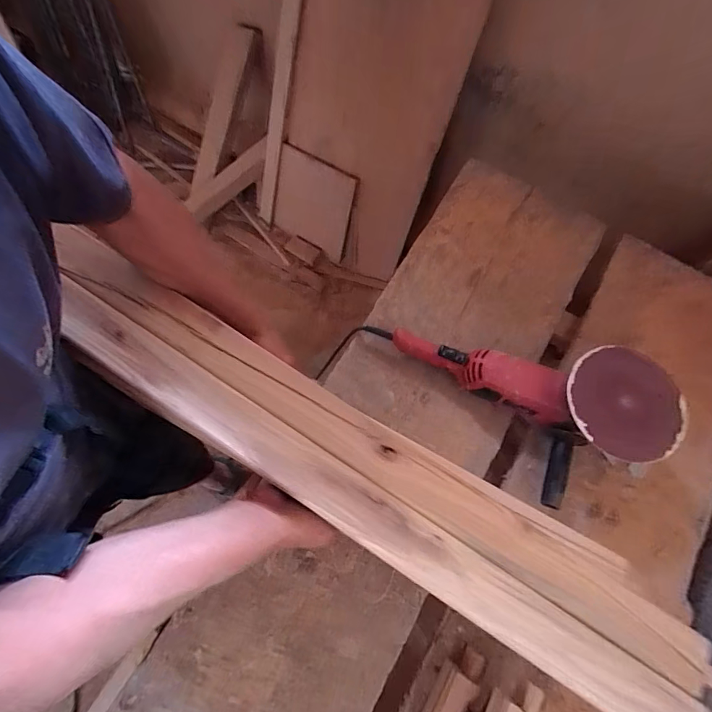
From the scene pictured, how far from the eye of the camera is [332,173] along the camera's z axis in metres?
1.408

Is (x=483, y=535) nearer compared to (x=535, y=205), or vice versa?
(x=483, y=535)

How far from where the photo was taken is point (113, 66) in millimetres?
1524

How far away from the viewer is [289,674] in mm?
588

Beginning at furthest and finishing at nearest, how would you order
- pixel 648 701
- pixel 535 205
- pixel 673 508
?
pixel 535 205 > pixel 673 508 > pixel 648 701

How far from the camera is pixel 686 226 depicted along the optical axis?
4.391 ft

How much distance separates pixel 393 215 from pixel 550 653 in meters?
1.299

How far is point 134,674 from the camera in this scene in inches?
22.86

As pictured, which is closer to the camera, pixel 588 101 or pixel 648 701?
pixel 648 701

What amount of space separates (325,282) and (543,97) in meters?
0.904

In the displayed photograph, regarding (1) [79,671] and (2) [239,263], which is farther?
(2) [239,263]

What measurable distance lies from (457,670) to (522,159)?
1.398m

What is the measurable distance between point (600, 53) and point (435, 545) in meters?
1.250

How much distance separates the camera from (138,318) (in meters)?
0.483

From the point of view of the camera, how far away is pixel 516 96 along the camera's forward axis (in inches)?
47.61

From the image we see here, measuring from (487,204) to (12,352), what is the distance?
0.902 m

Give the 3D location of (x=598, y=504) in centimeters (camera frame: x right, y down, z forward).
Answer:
(40.8, 25.1, 68.7)

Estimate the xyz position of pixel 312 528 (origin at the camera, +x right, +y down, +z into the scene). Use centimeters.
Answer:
(-4.9, 19.6, 46.2)

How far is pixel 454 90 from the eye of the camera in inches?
41.96

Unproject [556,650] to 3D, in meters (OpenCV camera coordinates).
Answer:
(0.201, 0.297, 0.410)

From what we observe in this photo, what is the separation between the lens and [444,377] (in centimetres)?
75.1

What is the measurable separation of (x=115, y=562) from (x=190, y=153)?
1.842m

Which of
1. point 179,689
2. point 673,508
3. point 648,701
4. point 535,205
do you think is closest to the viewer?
point 648,701
